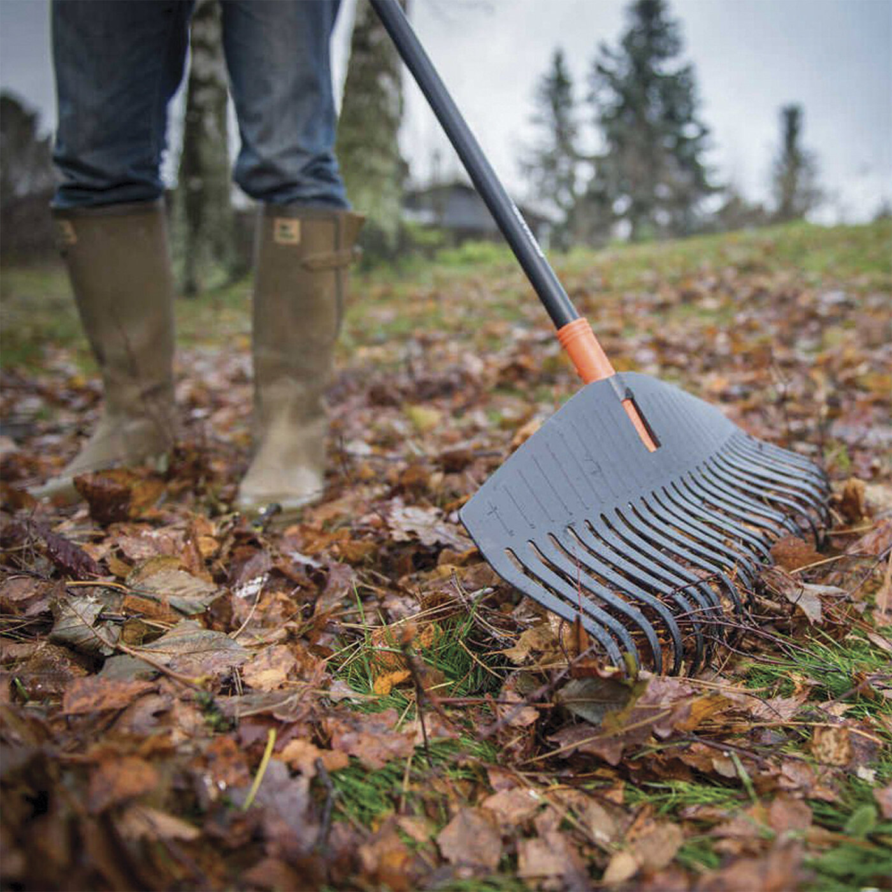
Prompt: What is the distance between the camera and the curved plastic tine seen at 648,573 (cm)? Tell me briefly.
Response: About 93.1 cm from the camera.

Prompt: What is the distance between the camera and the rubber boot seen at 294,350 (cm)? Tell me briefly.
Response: About 144.0 cm from the camera.

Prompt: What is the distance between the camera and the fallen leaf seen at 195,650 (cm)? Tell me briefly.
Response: About 91.5 cm from the camera.

